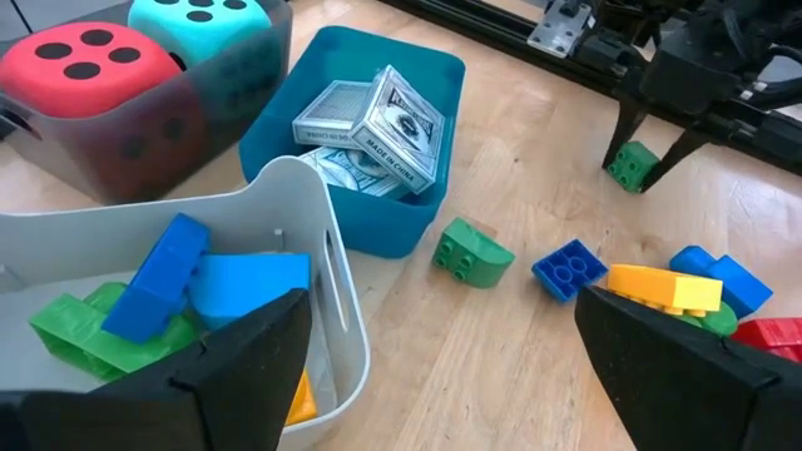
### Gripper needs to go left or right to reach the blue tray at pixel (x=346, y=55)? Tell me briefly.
Measured against the claw, the blue tray lies left.

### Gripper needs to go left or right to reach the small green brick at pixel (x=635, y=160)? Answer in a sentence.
Measured against the claw, the small green brick at pixel (x=635, y=160) lies right.

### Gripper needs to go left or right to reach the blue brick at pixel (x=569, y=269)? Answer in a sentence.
Measured against the claw, the blue brick at pixel (x=569, y=269) lies right.

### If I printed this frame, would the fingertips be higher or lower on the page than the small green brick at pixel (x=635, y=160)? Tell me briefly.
The fingertips are lower in the frame.

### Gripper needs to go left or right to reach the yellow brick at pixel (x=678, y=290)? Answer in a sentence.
Measured against the claw, the yellow brick at pixel (x=678, y=290) lies right.

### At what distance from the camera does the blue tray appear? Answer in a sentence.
In camera coordinates, the blue tray has a depth of 14.0 inches.

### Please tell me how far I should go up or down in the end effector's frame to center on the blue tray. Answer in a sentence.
In the eye-in-hand camera, the up/down gap between the gripper's aim and the blue tray is 3.1 inches up.

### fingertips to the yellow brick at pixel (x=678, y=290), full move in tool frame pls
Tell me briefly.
It's 6.1 inches right, 2.4 inches down and 4.7 inches forward.

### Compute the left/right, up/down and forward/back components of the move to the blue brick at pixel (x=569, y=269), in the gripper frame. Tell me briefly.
Move 4.1 inches right, 2.7 inches down and 6.3 inches forward.

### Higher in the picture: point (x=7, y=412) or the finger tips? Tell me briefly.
In the picture, the finger tips appear higher than point (x=7, y=412).

